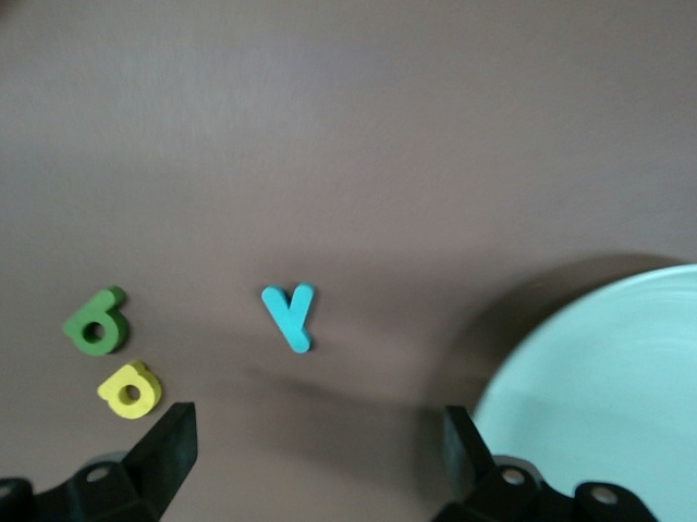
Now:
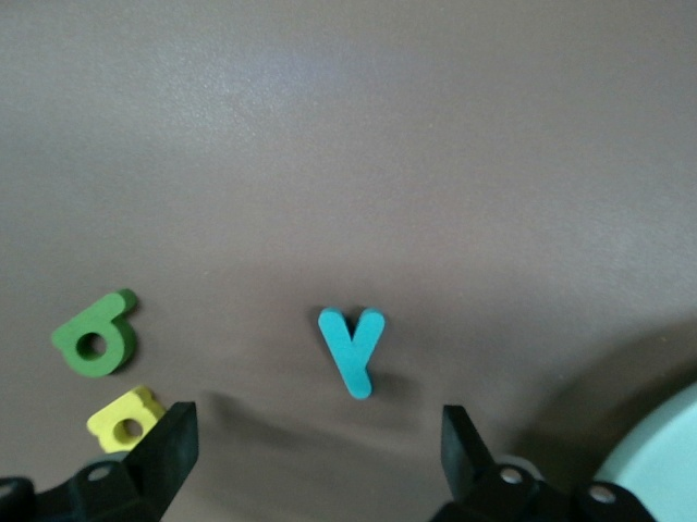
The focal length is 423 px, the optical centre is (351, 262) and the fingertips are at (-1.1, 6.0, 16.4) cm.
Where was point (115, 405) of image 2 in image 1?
[117, 375]
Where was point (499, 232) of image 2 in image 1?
[401, 213]
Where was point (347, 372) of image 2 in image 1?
[289, 333]
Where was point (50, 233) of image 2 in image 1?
[52, 249]
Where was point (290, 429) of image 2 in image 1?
[250, 381]
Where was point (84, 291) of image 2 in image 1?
[82, 291]
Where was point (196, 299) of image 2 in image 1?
[169, 289]
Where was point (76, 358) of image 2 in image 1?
[83, 342]
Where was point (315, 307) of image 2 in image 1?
[260, 286]
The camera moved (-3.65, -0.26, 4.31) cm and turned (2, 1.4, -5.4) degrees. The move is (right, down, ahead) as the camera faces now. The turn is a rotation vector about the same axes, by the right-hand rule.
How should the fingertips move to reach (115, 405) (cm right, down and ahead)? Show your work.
In image 1: (117, 375)
Lens distortion: small
Without the rotation = (117, 375) rotated by (-2, -1.4, 5.4) degrees = (90, 369)
Shift in y = 369 - 405 = -36 px
Pixels from centre = 369 - 262 = 107 px
Depth = (focal length × move down - pixels from centre × move ahead) / shift = (423 × (-0.26) - 107 × 4.31) / (-36) = (-109.98 - 461.17) / (-36) = -571.15 / (-36) = 15.9 cm
Right of the camera = (x - centre x) × depth / focal length = (115 - 351) × 15.9 / 423 = -8.9 cm
Down from the camera = (y - centre y) × depth / focal length = (405 - 262) × 15.9 / 423 = 5.4 cm
From the fingertips = (right, down, depth) - fingertips = (-8.9, 5.4, 15.9) - (-1.1, 6.0, 16.4) = (-7.8, -0.6, -0.5) cm
Between the fingers? no
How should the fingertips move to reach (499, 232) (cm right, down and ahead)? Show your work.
In image 1: (401, 213)
Lens distortion: small
Without the rotation = (401, 213) rotated by (-2, -1.4, 5.4) degrees = (394, 232)
Shift in x = 394 - 499 = -105 px
Pixels from centre = 394 - 351 = 43 px
Depth = (focal length × move right - pixels from centre × move ahead) / shift = (423 × (-3.65) - 43 × 4.31) / (-105) = (-1543.95 - 185.33) / (-105) = -1729.28 / (-105) = 16.5 cm
Right of the camera = (x - centre x) × depth / focal length = (499 - 351) × 16.5 / 423 = 5.8 cm
Down from the camera = (y - centre y) × depth / focal length = (232 - 262) × 16.5 / 423 = -1.2 cm
From the fingertips = (right, down, depth) - fingertips = (5.8, -1.2, 16.5) - (-1.1, 6.0, 16.4) = (6.9, -7.2, 0.1) cm
Between the fingers? no
